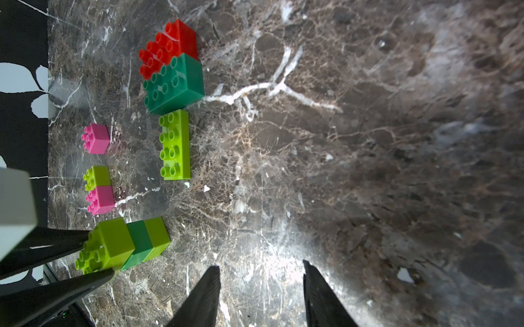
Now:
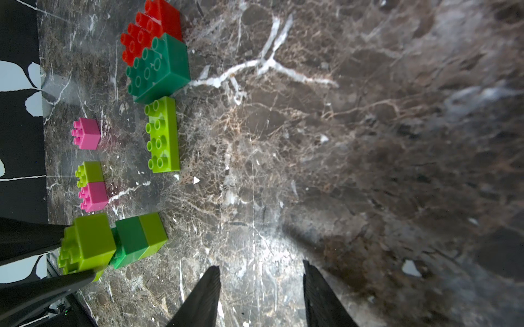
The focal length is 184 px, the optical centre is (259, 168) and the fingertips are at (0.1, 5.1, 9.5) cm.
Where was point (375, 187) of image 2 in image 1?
[374, 202]
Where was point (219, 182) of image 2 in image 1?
[229, 191]
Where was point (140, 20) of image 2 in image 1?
[160, 39]
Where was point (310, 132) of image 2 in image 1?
[317, 150]
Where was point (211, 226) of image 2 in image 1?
[220, 232]
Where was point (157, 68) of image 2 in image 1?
[175, 85]
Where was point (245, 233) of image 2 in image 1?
[253, 240]
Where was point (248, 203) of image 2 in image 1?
[257, 212]
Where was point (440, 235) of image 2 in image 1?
[430, 246]
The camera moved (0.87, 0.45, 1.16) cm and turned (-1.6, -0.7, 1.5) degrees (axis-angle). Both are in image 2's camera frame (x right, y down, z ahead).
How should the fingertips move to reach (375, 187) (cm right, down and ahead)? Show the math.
In image 1: (374, 202)
Lens distortion: small
Corrected for the turn = (374, 202) rotated by (1.6, 0.7, -1.5) degrees = (377, 194)
Parallax in y = 194 - 187 = 7 px, too small to triangulate
Depth ≈ 8.9 cm
Right of the camera = (x - centre x) * depth / focal length = (375 - 259) * 8.9 / 184 = 5.6 cm
Down from the camera = (y - centre y) * depth / focal length = (187 - 168) * 8.9 / 184 = 0.9 cm
From the fingertips = (right, down, depth) - fingertips = (5.6, 0.9, 8.9) - (0.1, 5.1, 9.5) = (5.5, -4.2, -0.6) cm
Would closing now pinch that exact spot? no
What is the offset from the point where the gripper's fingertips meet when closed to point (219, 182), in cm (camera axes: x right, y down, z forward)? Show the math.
In image 1: (229, 191)
Lens distortion: small
Corrected for the turn = (229, 191) rotated by (1.6, 0.7, -1.5) degrees = (232, 187)
Parallax in x = 232 - 219 = 13 px
Pixels from centre = 232 - 259 = -27 px
Depth = (focal length * move right - pixels from centre * move ahead) / parallax = (184 * 0.87 - (-27) * 1.16) / 13 = (160.08 - (-31.32)) / 13 = 191.4 / 13 = 14.7 cm
Right of the camera = (x - centre x) * depth / focal length = (219 - 259) * 14.7 / 184 = -3.2 cm
Down from the camera = (y - centre y) * depth / focal length = (182 - 168) * 14.7 / 184 = 1.1 cm
From the fingertips = (right, down, depth) - fingertips = (-3.2, 1.1, 14.7) - (0.1, 5.1, 9.5) = (-3.3, -4.0, 5.2) cm
Would closing now pinch that exact spot? no
